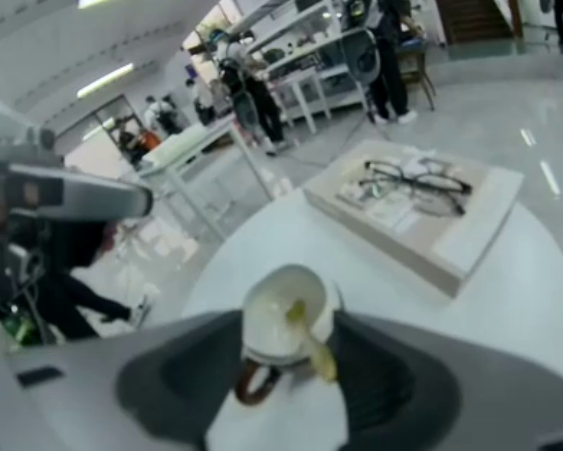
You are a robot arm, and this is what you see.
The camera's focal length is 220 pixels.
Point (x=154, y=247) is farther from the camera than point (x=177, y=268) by 0.5 m.
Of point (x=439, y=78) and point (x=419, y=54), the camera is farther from point (x=439, y=78).
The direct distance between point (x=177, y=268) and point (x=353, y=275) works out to 2.0 m.
